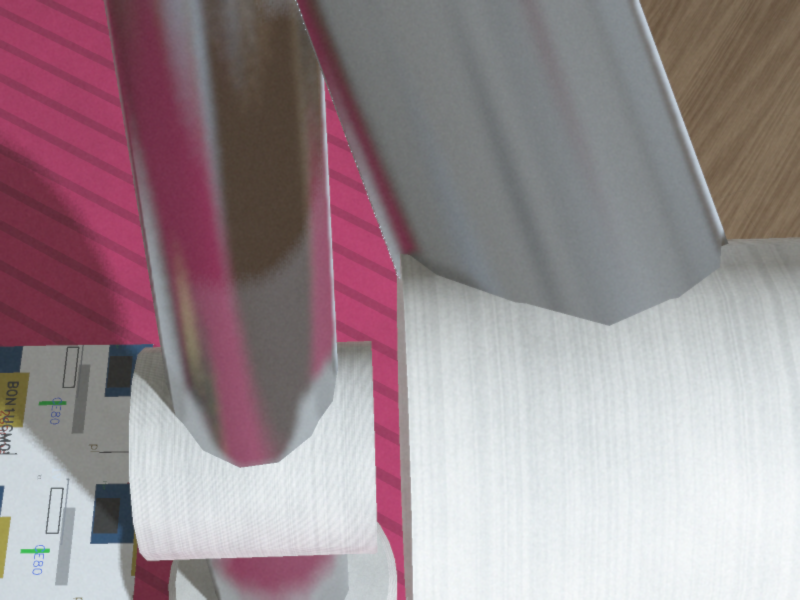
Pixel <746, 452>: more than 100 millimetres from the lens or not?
yes

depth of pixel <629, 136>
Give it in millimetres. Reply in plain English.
That's 279 millimetres.

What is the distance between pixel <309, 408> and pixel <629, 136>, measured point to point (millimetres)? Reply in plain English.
Estimated: 295 millimetres.

